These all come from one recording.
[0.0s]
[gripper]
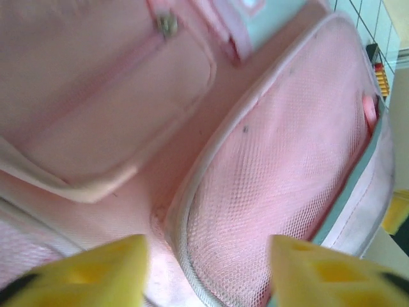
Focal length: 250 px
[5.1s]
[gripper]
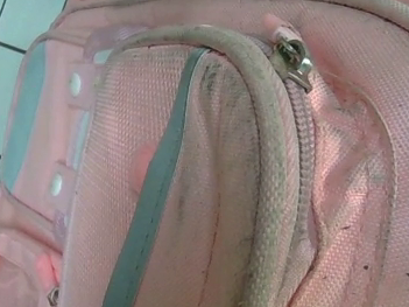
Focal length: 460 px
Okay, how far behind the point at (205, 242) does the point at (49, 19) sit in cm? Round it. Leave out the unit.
34
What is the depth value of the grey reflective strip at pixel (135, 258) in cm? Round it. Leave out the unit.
11
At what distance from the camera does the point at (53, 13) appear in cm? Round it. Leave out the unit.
44
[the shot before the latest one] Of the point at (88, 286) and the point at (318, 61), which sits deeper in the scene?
point at (318, 61)
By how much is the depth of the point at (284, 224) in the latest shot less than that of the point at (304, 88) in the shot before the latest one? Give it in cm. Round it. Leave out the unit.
9
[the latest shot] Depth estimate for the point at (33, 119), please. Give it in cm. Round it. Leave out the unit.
31
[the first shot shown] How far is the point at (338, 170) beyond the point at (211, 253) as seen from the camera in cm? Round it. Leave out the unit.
6
